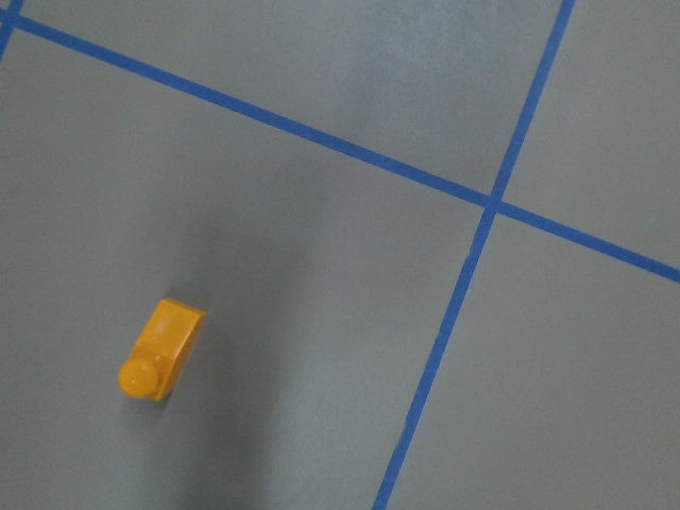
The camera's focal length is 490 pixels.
distance camera the orange block @ [160, 349]
Use centimetres. Leave out the unit.
=> 35.5
How far is the point at [20, 468] from me, looking through this camera? Use centimetres. Leave out the unit.
=> 37.4
Guess how far the point at [109, 381] is from the lens. Use centimetres. Leave out the unit.
=> 37.9
Judging from the image, how far is the orange block @ [160, 349] from the point at [571, 133]? Use centimetres. Leave out the unit.
=> 35.9
Could you estimate how far the point at [249, 375] is from the camera? Use centimetres. Leave out the unit.
=> 38.3
Range to the point at [352, 85]? Use centimetres. Leave out the unit.
=> 39.4
How far back from the lens is the point at [205, 130]? Use centimetres. Leave out the unit.
=> 38.8
dist the point at [385, 135] to the point at [249, 375]? Use centimetres. Leave out the unit.
=> 21.8
